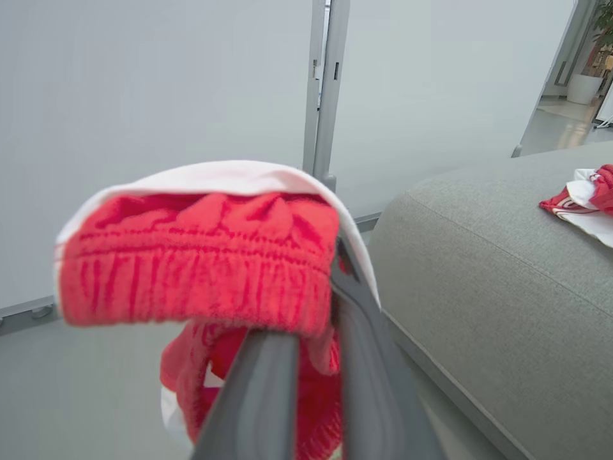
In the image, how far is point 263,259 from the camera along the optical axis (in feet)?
0.23

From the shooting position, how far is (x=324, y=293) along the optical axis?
0.08 meters

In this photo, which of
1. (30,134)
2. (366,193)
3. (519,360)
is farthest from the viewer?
(366,193)

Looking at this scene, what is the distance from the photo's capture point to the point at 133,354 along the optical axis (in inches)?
23.39

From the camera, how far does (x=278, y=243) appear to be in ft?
0.24

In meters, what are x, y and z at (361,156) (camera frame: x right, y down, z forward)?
(0.149, -0.197, 0.826)

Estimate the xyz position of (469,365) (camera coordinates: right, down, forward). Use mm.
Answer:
(232, 191, 442)

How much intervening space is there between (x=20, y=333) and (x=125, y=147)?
43.5cm

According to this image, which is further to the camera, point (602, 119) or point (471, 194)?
point (602, 119)

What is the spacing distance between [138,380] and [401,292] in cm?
48.5

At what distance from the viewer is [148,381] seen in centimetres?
55.2

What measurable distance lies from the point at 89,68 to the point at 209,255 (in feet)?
1.80

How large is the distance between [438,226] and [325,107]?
38.5cm

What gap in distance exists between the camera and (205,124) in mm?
581

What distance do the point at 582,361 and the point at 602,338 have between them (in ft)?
0.11

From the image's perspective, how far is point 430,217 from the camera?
0.48 m

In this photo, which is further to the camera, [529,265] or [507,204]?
[507,204]

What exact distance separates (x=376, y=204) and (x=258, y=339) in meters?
0.92

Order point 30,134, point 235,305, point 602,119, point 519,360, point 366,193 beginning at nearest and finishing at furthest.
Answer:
point 235,305 → point 519,360 → point 30,134 → point 366,193 → point 602,119

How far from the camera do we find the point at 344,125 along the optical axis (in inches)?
29.41

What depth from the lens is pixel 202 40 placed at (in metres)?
0.51

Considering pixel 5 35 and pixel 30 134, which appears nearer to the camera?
pixel 5 35

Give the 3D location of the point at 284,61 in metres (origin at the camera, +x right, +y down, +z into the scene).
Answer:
(-0.041, -0.329, 0.598)
